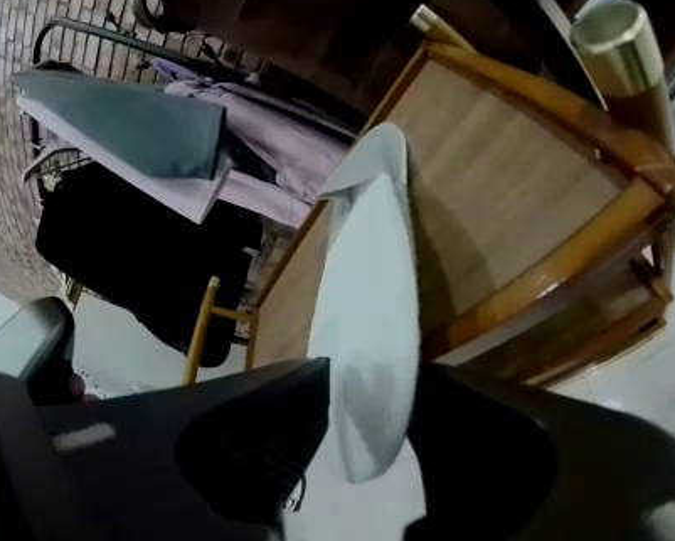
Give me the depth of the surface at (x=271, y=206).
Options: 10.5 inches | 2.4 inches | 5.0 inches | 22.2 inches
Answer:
22.2 inches
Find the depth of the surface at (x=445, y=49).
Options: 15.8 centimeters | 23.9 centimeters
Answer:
15.8 centimeters
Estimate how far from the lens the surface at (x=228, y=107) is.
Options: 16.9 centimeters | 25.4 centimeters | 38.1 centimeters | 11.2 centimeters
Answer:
38.1 centimeters
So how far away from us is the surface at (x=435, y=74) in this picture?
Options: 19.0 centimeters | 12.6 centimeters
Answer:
19.0 centimeters
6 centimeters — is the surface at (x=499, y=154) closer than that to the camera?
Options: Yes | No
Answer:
No
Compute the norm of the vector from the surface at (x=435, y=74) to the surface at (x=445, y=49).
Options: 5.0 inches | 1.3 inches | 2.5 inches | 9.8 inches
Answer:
1.3 inches
